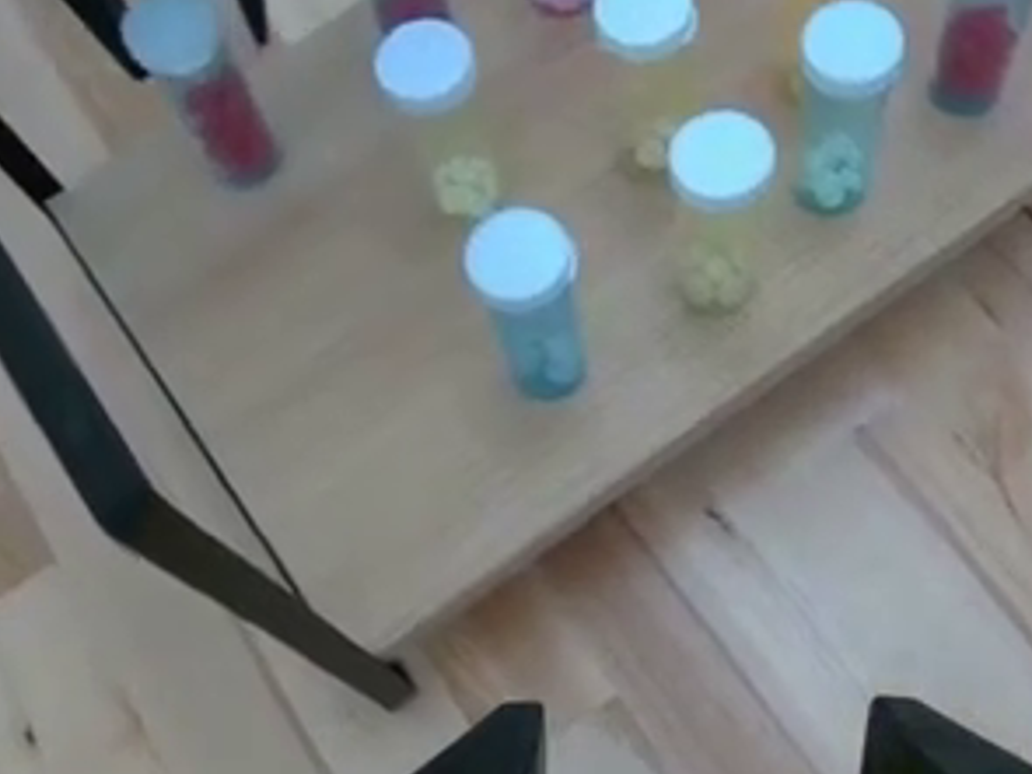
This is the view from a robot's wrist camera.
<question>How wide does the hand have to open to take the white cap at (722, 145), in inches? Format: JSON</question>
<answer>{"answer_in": 1.0}</answer>
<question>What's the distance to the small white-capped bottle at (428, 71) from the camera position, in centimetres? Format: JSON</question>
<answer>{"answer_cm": 30.1}</answer>
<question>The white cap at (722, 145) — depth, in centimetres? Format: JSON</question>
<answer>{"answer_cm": 28.9}</answer>
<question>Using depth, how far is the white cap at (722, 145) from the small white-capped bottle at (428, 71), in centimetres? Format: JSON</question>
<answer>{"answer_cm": 8.2}</answer>
